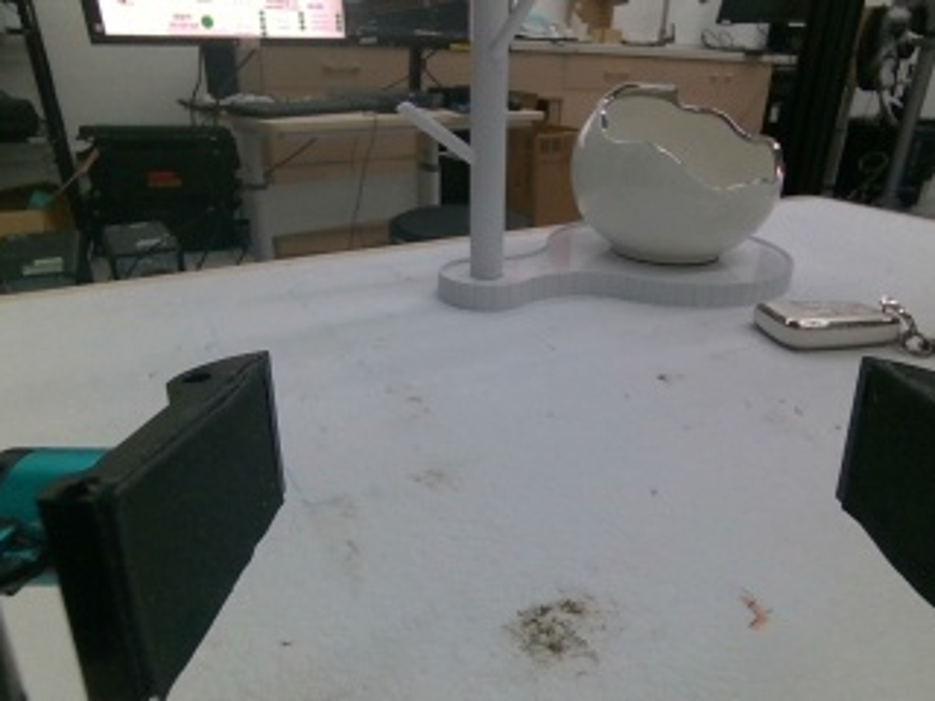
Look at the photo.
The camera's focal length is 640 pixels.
From the image, the width of the white bowl is estimated at 12 cm.
